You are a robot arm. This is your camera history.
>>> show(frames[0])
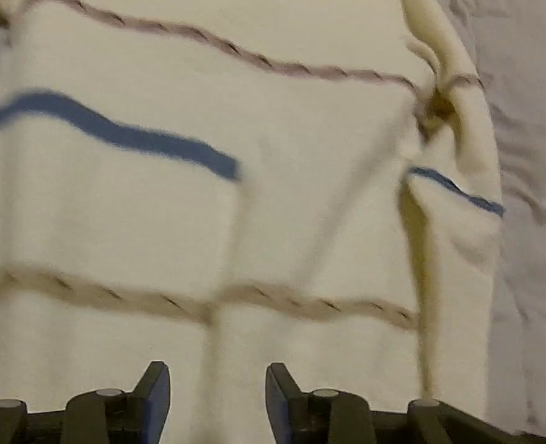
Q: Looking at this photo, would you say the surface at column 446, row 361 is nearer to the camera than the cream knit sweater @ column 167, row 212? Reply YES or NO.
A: NO.
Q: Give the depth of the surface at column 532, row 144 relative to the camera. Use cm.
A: 47.5
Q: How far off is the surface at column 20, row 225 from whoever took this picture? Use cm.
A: 22.8
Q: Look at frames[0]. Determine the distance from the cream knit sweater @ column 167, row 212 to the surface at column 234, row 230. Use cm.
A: 4.3
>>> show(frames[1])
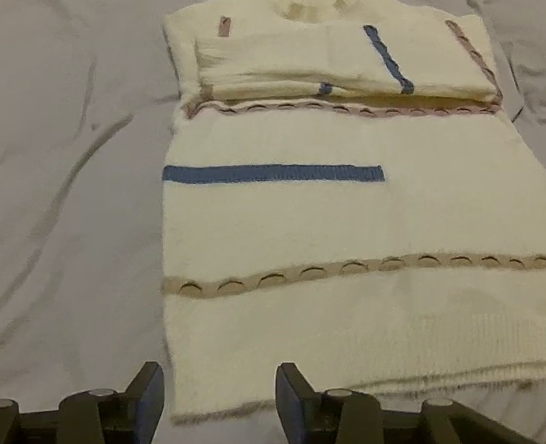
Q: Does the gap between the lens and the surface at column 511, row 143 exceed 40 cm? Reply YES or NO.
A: YES.
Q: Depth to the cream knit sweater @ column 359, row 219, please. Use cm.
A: 43.2
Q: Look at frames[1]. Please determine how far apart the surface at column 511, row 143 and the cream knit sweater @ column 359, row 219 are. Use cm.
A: 24.8
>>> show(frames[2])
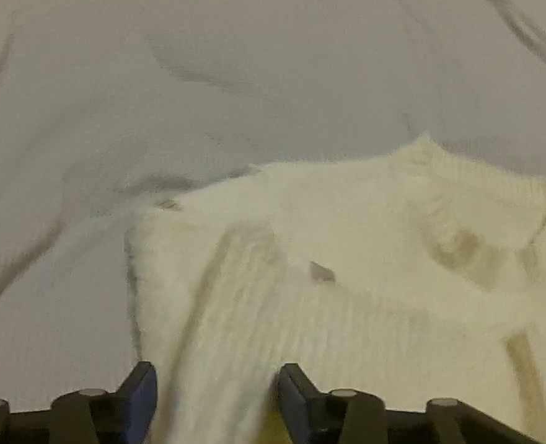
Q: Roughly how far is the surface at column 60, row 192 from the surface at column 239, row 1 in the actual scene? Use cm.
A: 17.7
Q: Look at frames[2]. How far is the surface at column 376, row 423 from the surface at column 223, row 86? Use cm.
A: 20.9
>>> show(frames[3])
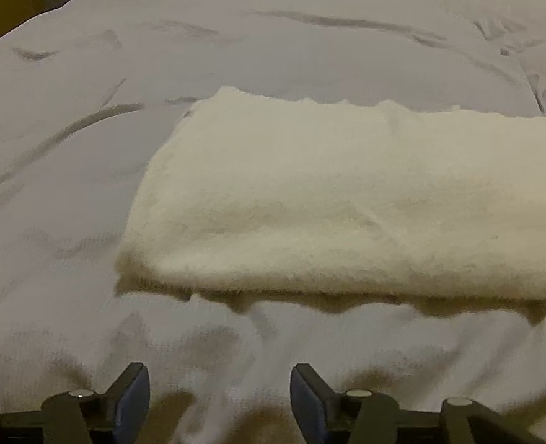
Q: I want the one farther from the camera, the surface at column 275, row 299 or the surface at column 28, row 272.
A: surface at column 28, row 272
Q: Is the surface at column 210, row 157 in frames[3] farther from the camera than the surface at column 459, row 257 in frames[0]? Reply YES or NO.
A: NO.
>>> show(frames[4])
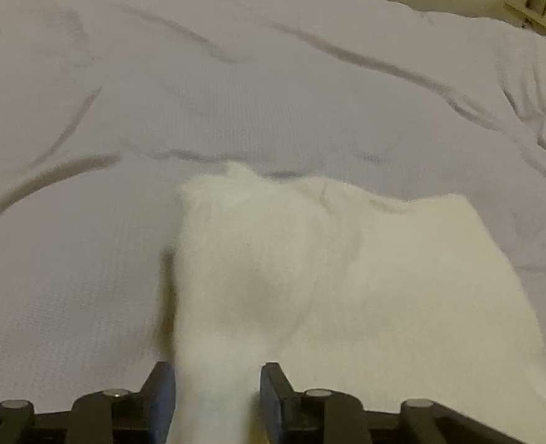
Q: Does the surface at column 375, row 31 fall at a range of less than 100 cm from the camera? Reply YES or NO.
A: YES.
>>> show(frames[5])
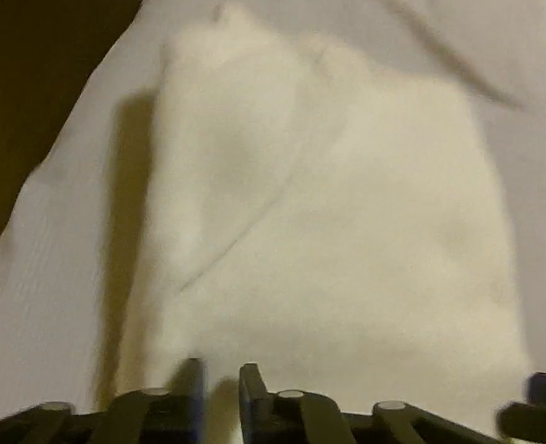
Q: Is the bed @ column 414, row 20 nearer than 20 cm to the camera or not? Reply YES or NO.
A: NO.
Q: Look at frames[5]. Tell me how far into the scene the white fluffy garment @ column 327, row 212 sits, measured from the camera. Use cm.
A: 21.7
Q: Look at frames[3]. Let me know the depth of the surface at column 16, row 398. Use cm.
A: 22.4
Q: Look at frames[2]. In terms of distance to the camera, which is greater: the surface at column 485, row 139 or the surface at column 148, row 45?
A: surface at column 485, row 139
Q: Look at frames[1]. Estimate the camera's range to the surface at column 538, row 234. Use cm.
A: 43.7
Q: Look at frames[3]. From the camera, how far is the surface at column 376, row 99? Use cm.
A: 52.7
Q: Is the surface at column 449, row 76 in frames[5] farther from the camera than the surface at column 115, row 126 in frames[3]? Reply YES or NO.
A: NO.
